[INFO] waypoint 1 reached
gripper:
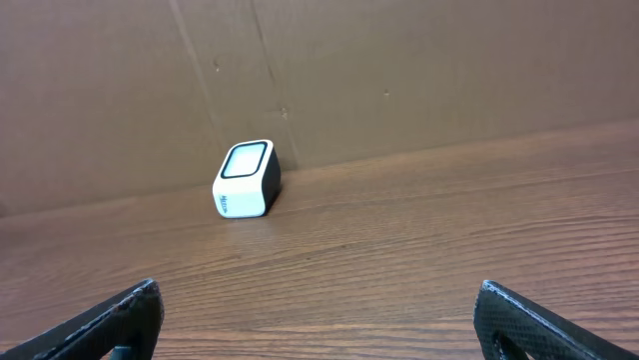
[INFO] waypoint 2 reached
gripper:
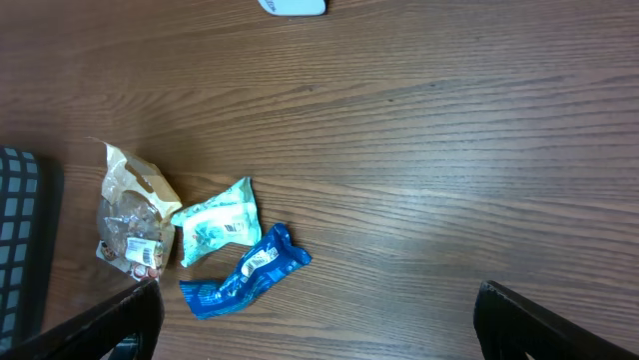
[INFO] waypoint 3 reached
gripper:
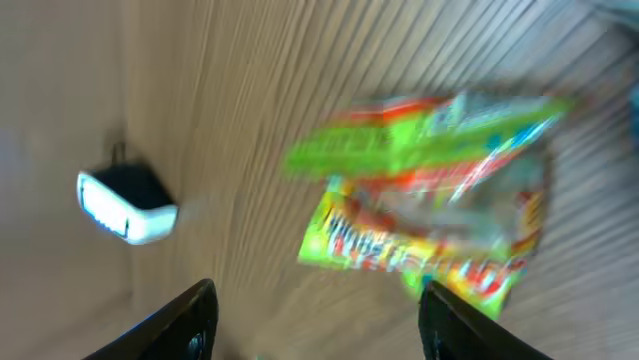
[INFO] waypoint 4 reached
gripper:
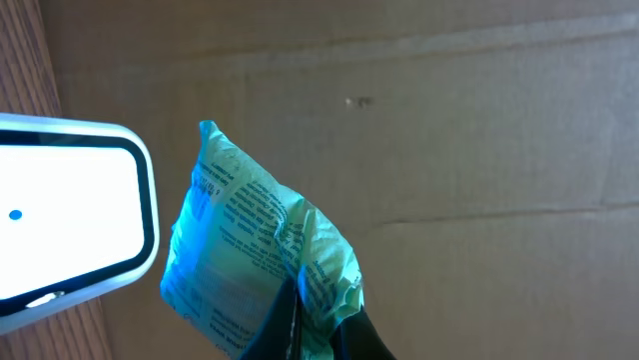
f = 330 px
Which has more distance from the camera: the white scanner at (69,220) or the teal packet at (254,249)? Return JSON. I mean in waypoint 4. {"estimate": "white scanner"}
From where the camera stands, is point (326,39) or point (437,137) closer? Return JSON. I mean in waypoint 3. {"estimate": "point (437,137)"}
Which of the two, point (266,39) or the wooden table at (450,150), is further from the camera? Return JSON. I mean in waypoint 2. {"estimate": "point (266,39)"}
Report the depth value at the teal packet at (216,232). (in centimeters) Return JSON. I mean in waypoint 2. {"estimate_cm": 39.8}
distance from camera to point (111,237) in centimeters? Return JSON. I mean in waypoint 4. {"estimate_cm": 16.8}
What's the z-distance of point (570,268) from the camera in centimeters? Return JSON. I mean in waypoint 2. {"estimate_cm": 29.4}
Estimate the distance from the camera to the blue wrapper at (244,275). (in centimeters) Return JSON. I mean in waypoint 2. {"estimate_cm": 37.0}
